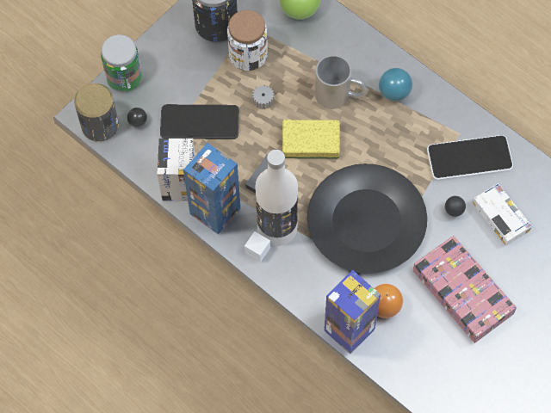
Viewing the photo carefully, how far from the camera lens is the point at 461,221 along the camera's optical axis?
2.72m

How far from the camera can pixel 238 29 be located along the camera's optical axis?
276.5cm

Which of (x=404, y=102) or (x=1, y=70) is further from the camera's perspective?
(x=1, y=70)

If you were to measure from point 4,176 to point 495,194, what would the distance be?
4.296ft

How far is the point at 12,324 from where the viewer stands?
3.30m

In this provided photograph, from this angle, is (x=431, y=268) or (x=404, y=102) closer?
(x=431, y=268)

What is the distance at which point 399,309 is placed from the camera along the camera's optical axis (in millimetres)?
2606

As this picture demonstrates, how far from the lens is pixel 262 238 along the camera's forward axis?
8.760 feet

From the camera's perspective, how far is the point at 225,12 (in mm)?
2794

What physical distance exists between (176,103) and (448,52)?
100.8 cm

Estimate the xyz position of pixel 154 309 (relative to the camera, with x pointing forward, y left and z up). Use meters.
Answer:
(3.314, 0.281, -0.239)

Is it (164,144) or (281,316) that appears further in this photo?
(281,316)

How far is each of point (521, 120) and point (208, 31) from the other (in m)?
1.00

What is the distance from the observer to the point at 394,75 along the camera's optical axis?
277.7cm

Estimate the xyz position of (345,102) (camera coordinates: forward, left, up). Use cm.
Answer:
(282.4, -13.9, 20.5)

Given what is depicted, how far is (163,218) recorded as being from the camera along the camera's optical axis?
341.0 centimetres

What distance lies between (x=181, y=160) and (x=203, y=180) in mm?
119
